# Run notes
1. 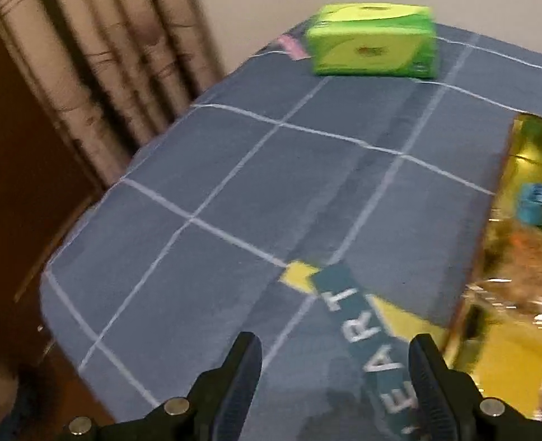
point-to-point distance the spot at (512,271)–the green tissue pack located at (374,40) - 10.6 inches
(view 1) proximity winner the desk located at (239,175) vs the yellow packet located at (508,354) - the yellow packet
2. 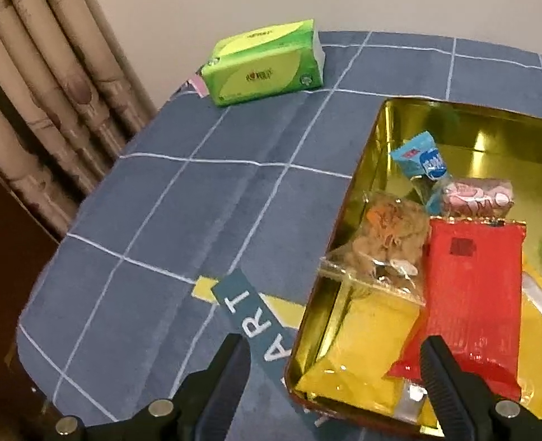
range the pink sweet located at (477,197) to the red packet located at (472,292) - 3.2 inches
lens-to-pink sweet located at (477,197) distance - 7.6 inches
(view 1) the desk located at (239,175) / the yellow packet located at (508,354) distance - 9.4 inches
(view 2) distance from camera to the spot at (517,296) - 5.3 inches
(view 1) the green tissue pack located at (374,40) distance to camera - 12.0 inches
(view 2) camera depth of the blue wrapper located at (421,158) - 8.9 inches
